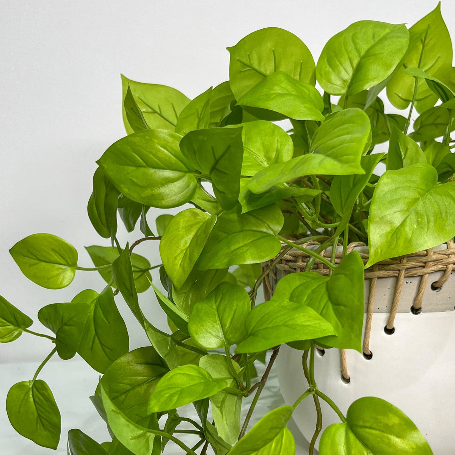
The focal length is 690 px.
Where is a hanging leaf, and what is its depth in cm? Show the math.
Pixel: (268, 59)
Edge pixels: (229, 66), (310, 52)
Size in pixels = sqrt((310 - 229)^2 + (66 - 52)^2) = 82 px
True size ≈ 7.2 cm
Distance from the camera = focal length * true size / size in pixels = 690 * 7.2 / 82 = 60.6 cm
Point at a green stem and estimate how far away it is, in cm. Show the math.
Pixel: (306, 251)
Edge pixels: (276, 236), (334, 266)
Size in pixels = sqrt((334 - 276)^2 + (266 - 236)^2) = 65 px
True size ≈ 4.7 cm
Distance from the camera = focal length * true size / size in pixels = 690 * 4.7 / 65 = 49.9 cm
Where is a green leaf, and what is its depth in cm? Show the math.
Pixel: (323, 151)
Edge pixels: (253, 191), (369, 126)
Size in pixels = sqrt((369 - 253)^2 + (191 - 126)^2) = 133 px
True size ≈ 8.5 cm
Distance from the camera = focal length * true size / size in pixels = 690 * 8.5 / 133 = 44.1 cm
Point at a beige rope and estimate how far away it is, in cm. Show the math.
Pixel: (370, 317)
Edge pixels: (365, 357), (374, 264)
Size in pixels = sqrt((374 - 365)^2 + (357 - 264)^2) = 93 px
True size ≈ 7.3 cm
Distance from the camera = focal length * true size / size in pixels = 690 * 7.3 / 93 = 54.2 cm
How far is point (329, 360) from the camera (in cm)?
55.7
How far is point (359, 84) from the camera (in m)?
0.54
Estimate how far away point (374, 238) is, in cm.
45.1
